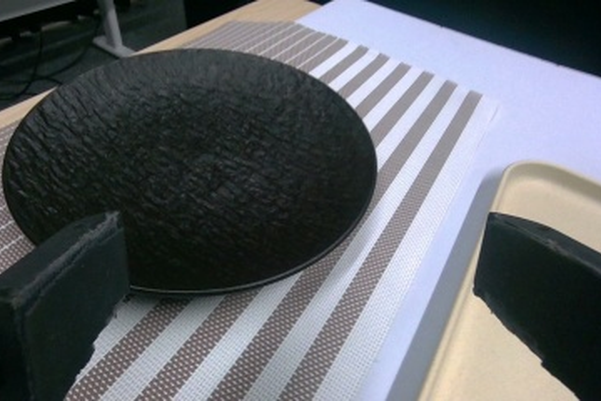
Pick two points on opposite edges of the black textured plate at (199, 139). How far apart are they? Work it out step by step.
Actual size ≈ 19.6 cm
Edges: (4, 172), (374, 172)
Size in the image = 374 − 4 = 370 px
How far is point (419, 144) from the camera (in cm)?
26.7
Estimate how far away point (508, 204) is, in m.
0.228
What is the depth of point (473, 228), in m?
0.216
